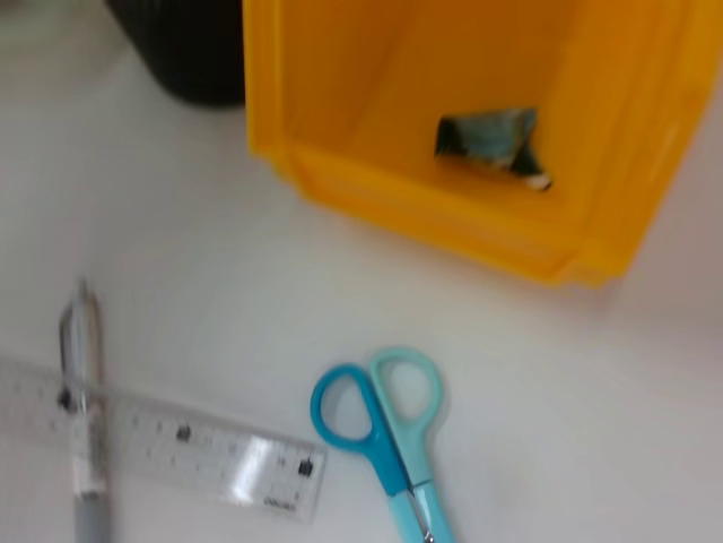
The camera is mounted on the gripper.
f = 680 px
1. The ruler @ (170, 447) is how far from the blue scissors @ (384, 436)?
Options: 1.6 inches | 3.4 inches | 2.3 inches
3.4 inches
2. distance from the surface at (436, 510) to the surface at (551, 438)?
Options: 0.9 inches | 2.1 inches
2.1 inches
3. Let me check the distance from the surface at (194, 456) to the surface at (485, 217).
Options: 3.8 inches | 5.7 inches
5.7 inches
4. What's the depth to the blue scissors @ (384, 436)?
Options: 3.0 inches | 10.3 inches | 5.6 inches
10.3 inches
